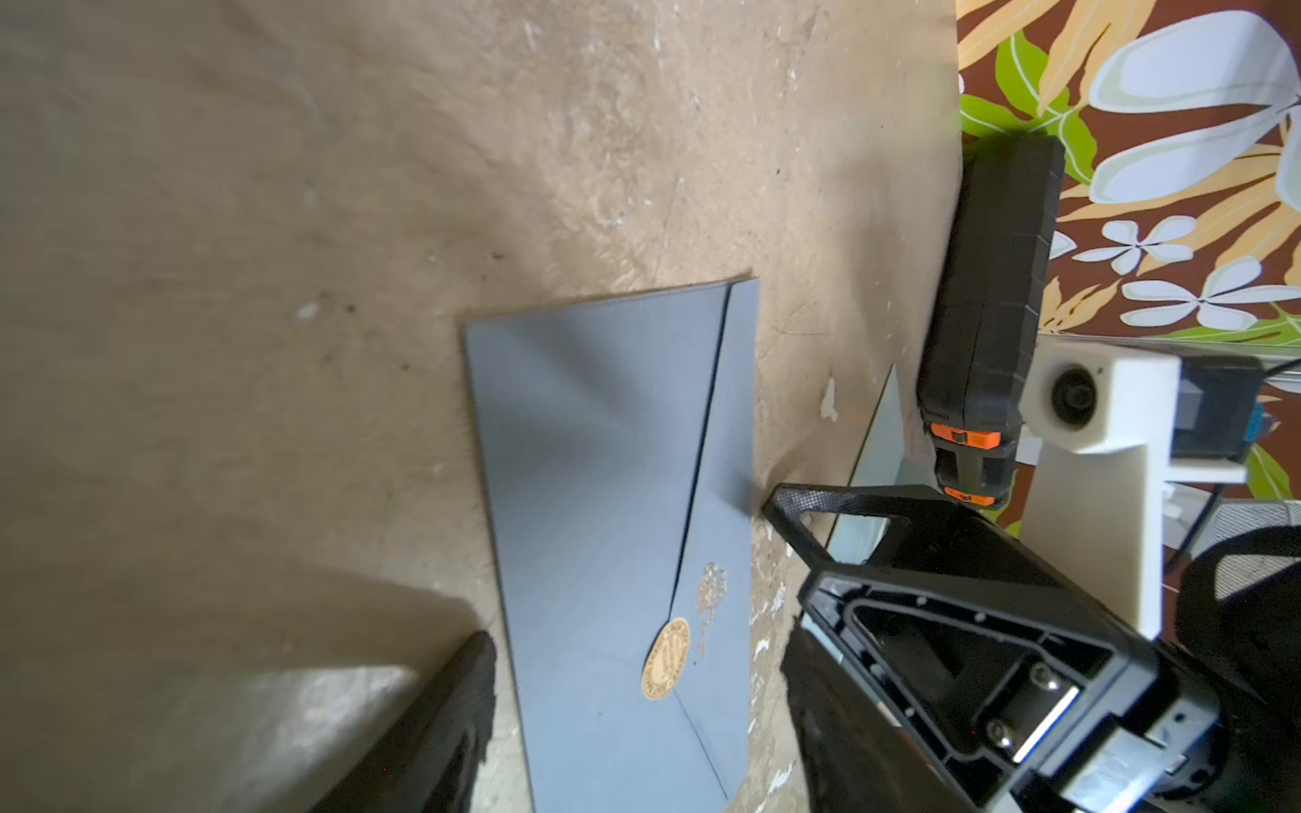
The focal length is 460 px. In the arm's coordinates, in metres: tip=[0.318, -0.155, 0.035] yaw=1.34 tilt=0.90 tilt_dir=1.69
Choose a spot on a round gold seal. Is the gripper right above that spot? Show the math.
Round gold seal: pixel (666, 662)
Where the gripper would land: (562, 602)
Gap right in the image ~ 0.043 m
Gap up in the image ~ -0.043 m
Image right, in the arm's axes = (cos(yaw), sin(yaw)) = (cos(1.34), sin(1.34)) = (0.229, 0.973)
Image up, in the arm's axes = (-sin(yaw), cos(yaw)) = (-0.973, 0.229)
Move = gap right * image right + gap up * image up = 0.043 * (0.229, 0.973) + (-0.043) * (-0.973, 0.229) = (0.052, 0.032) m
Target = tip + move = (0.318, -0.155) + (0.052, 0.032) = (0.370, -0.123) m
Distance to move = sqrt(0.052**2 + 0.032**2) = 0.061 m
Lined up (within 0.02 m)? 0.061 >= 0.02, so no
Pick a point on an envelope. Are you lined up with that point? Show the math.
Envelope: pixel (612, 387)
Where the gripper would land: (562, 602)
Gap right in the image ~ 0.018 m
Gap up in the image ~ 0.048 m
Image right, in the arm's axes = (cos(yaw), sin(yaw)) = (cos(1.34), sin(1.34)) = (0.229, 0.973)
Image up, in the arm's axes = (-sin(yaw), cos(yaw)) = (-0.973, 0.229)
Move = gap right * image right + gap up * image up = 0.018 * (0.229, 0.973) + 0.048 * (-0.973, 0.229) = (-0.043, 0.029) m
Target = tip + move = (0.318, -0.155) + (-0.043, 0.029) = (0.275, -0.126) m
Distance to move = sqrt((-0.043)**2 + 0.029**2) = 0.052 m
Lined up (within 0.02 m)? 0.052 >= 0.02, so no
